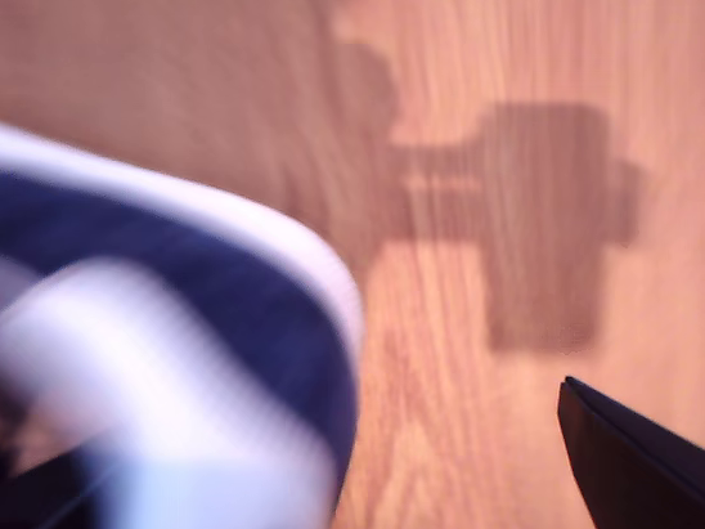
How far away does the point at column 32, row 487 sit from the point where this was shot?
86 mm.
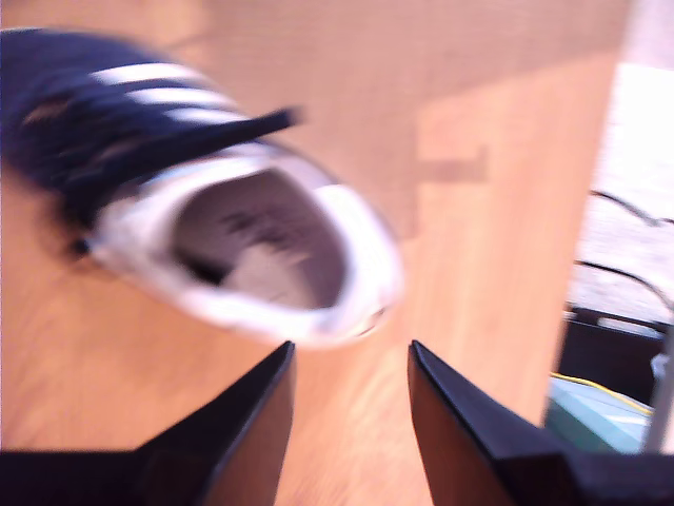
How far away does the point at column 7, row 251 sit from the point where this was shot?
296 mm.
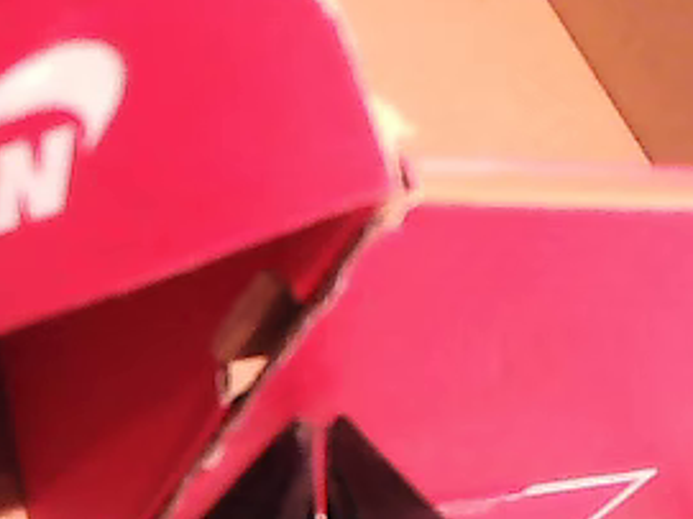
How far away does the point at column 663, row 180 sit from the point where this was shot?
133 mm.
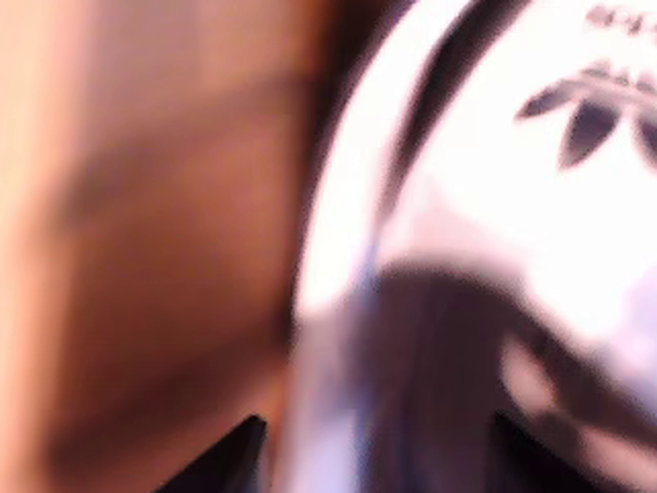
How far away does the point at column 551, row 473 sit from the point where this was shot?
109 mm.
